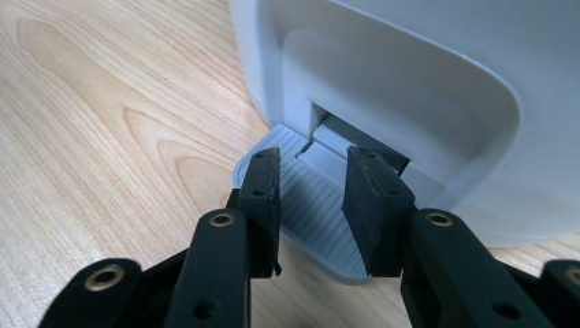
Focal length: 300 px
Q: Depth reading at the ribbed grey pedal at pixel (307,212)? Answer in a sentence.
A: From the viewpoint of this photo, the ribbed grey pedal at pixel (307,212) is 97 mm away.
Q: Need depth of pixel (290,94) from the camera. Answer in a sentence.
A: As far as I can tell, pixel (290,94) is 117 mm from the camera.
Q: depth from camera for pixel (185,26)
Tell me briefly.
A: The depth of pixel (185,26) is 193 mm.
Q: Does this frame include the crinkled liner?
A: nope
